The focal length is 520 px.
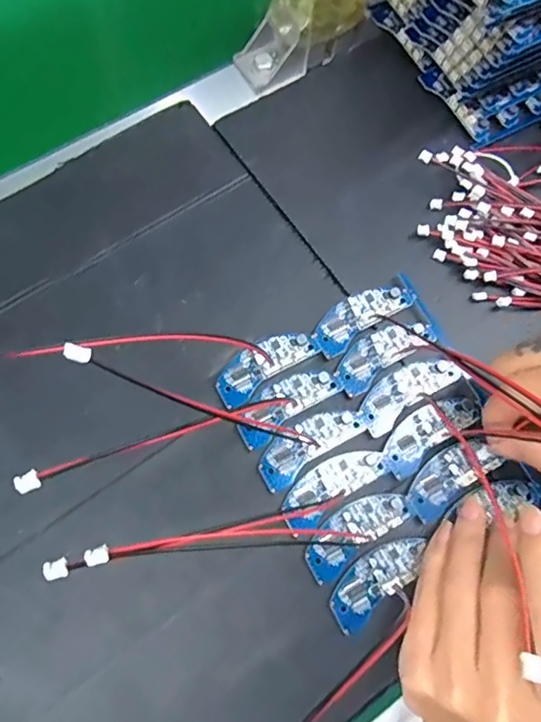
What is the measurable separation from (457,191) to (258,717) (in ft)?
1.076

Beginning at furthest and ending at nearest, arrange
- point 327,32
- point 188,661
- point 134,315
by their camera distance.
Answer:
point 327,32 > point 134,315 > point 188,661

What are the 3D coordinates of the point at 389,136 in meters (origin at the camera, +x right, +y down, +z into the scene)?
(0.085, -0.161, 0.376)

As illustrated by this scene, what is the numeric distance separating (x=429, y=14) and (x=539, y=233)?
6.49 inches

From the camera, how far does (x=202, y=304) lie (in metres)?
0.323

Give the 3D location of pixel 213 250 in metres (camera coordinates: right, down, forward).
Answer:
(-0.036, -0.071, 0.335)

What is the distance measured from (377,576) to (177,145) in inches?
11.76

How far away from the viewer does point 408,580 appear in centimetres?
26.9

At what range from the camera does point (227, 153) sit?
0.354 m

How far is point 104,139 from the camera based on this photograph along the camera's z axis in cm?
35.8

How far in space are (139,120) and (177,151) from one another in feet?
0.129

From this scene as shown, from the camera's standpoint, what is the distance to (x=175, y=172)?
0.353 meters

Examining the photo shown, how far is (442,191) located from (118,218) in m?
0.215

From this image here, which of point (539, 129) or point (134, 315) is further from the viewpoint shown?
point (539, 129)

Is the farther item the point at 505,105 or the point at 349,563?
the point at 505,105

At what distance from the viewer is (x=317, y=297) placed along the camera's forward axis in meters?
0.323

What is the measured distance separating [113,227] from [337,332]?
0.159m

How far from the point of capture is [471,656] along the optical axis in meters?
0.228

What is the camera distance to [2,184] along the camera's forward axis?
34.4 cm

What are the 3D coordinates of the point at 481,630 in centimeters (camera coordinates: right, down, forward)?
(9.3, 11.9, 23.2)

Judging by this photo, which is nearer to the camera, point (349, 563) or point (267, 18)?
point (349, 563)

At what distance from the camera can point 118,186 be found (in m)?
0.347

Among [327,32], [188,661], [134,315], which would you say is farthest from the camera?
[327,32]
